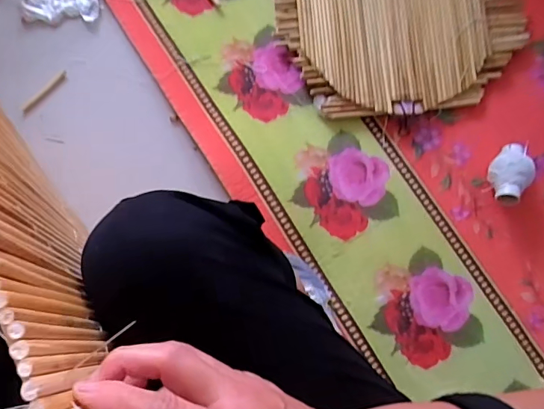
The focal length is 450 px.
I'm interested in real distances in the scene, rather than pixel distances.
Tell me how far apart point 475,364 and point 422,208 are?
0.799 feet

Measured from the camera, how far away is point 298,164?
73.4 centimetres

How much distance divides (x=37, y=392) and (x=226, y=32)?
2.314 feet

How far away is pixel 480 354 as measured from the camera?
719 mm

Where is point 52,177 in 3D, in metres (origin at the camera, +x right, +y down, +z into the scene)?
(-0.363, -0.045, 0.703)

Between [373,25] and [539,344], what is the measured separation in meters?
0.56

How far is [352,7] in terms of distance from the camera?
0.78m

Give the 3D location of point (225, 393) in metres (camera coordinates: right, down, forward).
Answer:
(-0.024, 0.096, 0.227)

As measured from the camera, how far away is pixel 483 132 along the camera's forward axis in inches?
30.54

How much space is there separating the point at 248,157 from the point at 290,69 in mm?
173

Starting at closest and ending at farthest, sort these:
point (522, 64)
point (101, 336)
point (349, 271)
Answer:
point (101, 336), point (349, 271), point (522, 64)

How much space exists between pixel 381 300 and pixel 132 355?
546 mm

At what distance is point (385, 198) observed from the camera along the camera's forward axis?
748 mm

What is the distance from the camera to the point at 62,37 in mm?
742

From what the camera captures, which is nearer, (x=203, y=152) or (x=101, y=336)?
(x=101, y=336)

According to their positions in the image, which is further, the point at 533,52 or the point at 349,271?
the point at 533,52

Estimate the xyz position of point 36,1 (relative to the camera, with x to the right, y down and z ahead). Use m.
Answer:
(-0.412, -0.356, 0.743)

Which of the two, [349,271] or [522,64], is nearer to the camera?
[349,271]

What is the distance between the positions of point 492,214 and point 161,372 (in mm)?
660

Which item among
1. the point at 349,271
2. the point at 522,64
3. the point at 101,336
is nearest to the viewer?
the point at 101,336

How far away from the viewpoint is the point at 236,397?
0.23 metres

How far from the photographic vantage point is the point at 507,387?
0.71m

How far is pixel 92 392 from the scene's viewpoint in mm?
200
